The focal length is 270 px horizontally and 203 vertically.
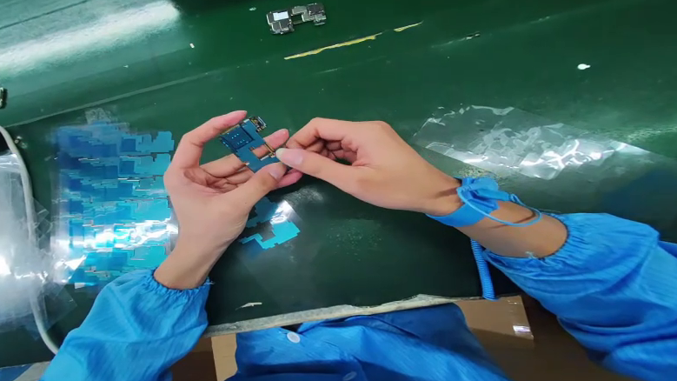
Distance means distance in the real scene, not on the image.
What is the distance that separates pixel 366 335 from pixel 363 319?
42mm

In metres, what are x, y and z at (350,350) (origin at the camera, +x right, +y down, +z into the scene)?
(0.014, 0.269, 0.347)

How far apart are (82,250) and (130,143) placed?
7.18 inches

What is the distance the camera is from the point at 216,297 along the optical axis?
280 mm

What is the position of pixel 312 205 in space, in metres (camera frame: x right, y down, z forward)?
(-0.029, 0.022, 0.298)

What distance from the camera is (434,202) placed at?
0.228m

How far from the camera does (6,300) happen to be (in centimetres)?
23.5

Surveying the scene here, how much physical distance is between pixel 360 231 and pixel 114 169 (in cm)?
30.5

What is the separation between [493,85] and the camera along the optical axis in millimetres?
341

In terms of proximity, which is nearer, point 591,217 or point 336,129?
point 336,129

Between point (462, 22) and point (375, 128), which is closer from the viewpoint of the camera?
point (375, 128)

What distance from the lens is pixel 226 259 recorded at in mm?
285

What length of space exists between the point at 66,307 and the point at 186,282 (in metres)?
0.181

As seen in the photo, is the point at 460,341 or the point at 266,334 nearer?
the point at 266,334

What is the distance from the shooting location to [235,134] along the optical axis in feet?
0.631

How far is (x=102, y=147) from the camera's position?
274 millimetres

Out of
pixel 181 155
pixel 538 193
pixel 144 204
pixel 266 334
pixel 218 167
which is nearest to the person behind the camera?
pixel 181 155

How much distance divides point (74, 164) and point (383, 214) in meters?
0.376

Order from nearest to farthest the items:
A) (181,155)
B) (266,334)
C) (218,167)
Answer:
1. (181,155)
2. (218,167)
3. (266,334)

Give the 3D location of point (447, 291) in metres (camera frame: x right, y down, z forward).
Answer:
(0.106, 0.136, 0.306)

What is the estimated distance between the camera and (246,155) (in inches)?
8.14

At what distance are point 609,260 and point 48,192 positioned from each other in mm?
550

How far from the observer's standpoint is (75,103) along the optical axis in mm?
283
